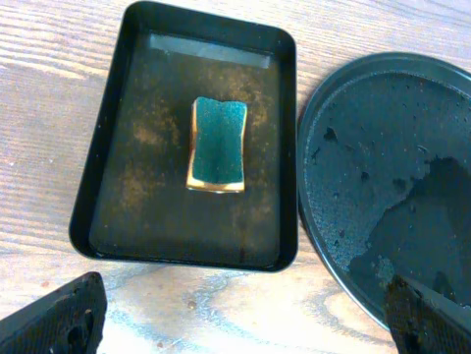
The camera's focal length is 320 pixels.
### Which side of the fingers is the sponge @ (218, 119) on, and how far over? [inches] Leave out the unit. Positive means left.
1.1

### How far forward, along the gripper's axis, is the sponge @ (218, 119) from the tips of the jaws? [inches] Leave out the unit.
9.3

